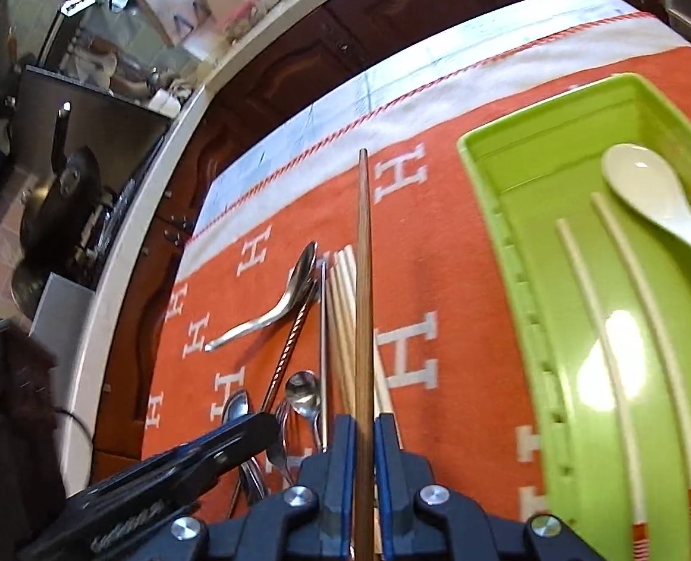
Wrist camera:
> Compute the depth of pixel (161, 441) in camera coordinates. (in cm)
35.0
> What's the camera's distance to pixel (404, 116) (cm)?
31.1
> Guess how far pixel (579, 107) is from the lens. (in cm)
15.2
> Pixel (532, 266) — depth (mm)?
169
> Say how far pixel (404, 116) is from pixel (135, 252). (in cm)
45.8
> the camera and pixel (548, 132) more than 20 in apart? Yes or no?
no
